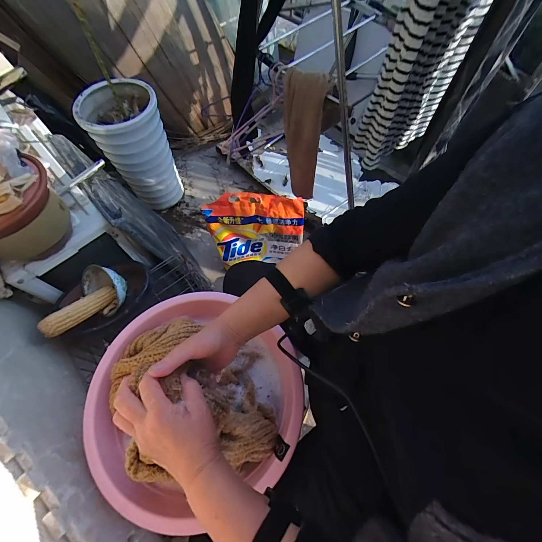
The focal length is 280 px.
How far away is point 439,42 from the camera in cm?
55.1

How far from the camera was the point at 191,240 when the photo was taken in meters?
1.261

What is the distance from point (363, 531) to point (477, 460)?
28.1 centimetres

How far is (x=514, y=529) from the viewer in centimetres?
16.7

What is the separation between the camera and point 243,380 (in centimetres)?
54.0

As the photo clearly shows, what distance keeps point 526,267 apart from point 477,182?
0.067m

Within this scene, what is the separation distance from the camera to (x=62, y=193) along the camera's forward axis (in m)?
0.656

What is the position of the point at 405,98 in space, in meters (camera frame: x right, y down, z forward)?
(0.297, -0.379, 0.614)

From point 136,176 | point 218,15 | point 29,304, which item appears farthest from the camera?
point 218,15

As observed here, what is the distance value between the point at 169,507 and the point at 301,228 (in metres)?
0.735

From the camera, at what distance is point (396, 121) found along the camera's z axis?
66.2 cm

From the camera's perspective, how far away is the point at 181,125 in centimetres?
139.8

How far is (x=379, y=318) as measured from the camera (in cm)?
25.4

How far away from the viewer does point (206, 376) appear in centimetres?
38.3

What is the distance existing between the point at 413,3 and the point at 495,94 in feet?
2.562

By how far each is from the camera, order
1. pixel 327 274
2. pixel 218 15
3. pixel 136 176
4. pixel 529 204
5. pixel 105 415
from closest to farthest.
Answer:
pixel 529 204, pixel 327 274, pixel 105 415, pixel 136 176, pixel 218 15

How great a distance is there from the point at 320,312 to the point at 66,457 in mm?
463

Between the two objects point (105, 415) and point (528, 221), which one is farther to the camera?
point (105, 415)

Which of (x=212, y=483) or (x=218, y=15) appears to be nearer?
(x=212, y=483)

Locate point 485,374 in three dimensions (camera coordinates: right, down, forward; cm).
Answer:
(14.7, 7.1, 19.2)

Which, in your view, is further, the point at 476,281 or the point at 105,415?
the point at 105,415

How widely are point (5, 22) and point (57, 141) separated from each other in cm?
66.1

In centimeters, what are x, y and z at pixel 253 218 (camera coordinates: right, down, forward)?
(-5.8, -17.1, 90.9)
